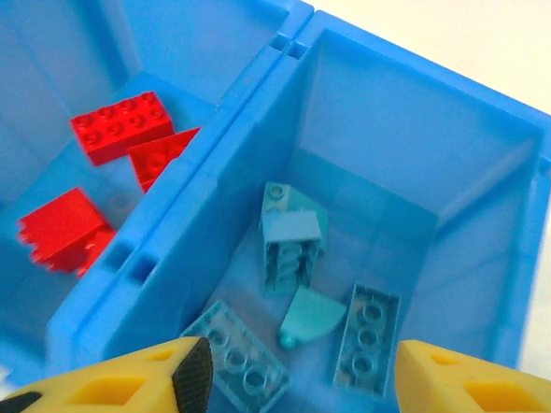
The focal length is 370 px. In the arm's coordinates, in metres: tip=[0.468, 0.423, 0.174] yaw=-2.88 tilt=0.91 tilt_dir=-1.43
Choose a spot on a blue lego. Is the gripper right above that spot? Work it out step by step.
Blue lego: pixel (249, 376)
Where the gripper would land: (267, 377)
Error right in the image ≈ -0.010 m
Error up in the image ≈ 0.001 m
Image right, in the arm's axes = (cos(yaw), sin(yaw)) = (cos(-2.88), sin(-2.88)) = (-0.966, -0.259)
Image up, in the arm's axes = (-sin(yaw), cos(yaw)) = (0.259, -0.966)
Move = error right × image right + error up × image up = -0.010 × (-0.966, -0.259) + 0.001 × (0.259, -0.966) = (0.010, 0.002) m
Target = tip + move = (0.468, 0.423) + (0.010, 0.002) = (0.478, 0.425) m
Length of the move = √(0.010² + 0.002²) = 0.010 m
Lined up (within 0.02 m)? 0.010 < 0.02, so yes
